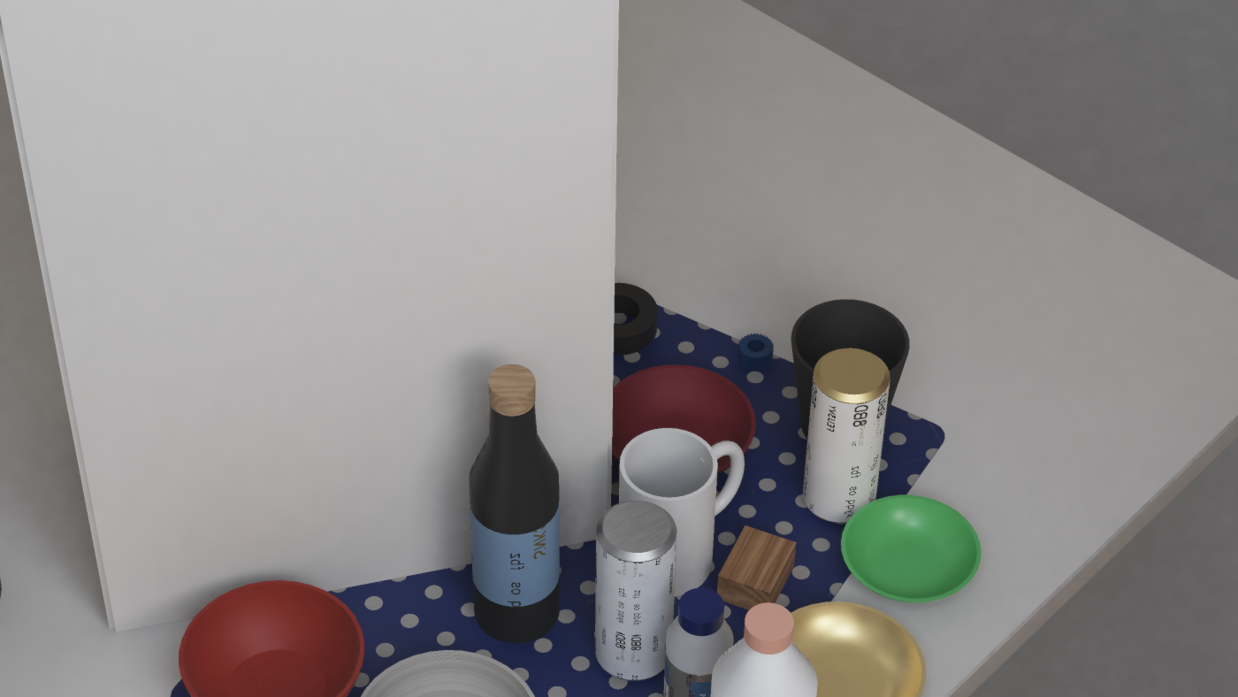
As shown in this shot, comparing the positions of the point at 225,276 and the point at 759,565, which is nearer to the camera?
the point at 225,276

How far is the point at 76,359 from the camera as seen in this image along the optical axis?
67.67 inches

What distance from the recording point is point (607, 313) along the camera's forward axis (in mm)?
1813

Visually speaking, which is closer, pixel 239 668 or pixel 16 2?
pixel 16 2

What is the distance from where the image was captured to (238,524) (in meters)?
1.865

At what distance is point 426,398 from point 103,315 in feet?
0.771

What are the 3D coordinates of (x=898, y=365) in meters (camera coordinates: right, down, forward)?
(0.201, 0.012, 1.973)

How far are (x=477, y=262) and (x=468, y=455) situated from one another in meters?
0.180

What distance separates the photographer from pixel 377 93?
64.21 inches

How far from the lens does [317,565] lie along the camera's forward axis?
191.5cm

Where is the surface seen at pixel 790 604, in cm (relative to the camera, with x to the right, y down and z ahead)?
(12.1, 18.0, 193.4)

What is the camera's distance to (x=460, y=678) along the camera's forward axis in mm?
1863

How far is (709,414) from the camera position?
205.1 centimetres

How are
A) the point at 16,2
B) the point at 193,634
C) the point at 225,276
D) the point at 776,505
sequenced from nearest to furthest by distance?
the point at 16,2
the point at 225,276
the point at 193,634
the point at 776,505

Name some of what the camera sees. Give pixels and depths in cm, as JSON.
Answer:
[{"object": "can", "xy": [634, 588], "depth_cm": 180.9}, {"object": "bowl", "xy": [911, 548], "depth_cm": 196.6}]

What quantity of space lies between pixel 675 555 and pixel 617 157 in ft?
1.764

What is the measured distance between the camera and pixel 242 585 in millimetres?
1910

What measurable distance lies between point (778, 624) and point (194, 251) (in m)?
0.423
